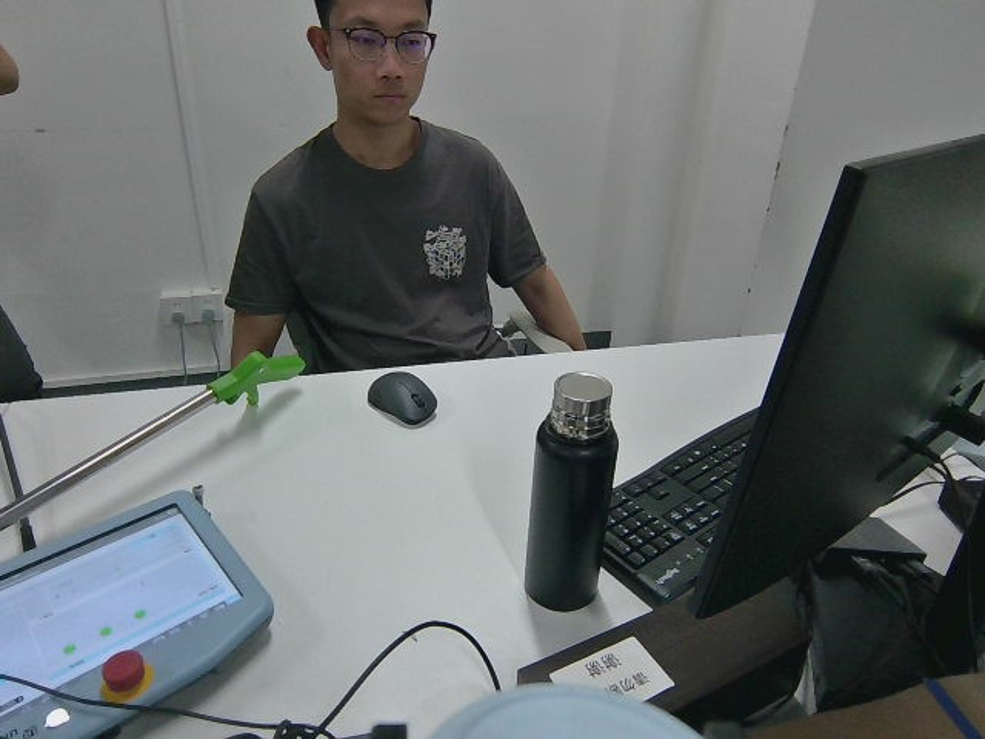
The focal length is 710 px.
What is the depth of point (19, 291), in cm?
200.5
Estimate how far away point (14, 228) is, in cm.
192.2
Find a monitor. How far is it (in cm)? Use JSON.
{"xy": [873, 385], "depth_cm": 45.1}
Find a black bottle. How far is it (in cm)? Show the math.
Position in the image: (576, 438)
Edge pixels: (533, 488), (610, 495)
Size in pixels = sqrt((610 - 533)**2 + (495 - 488)**2) = 77 px
Real size ~ 6.6 cm
Depth = focal length * real size / size in pixels = 710 * 6.6 / 77 = 60.9 cm
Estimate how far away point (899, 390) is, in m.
0.48
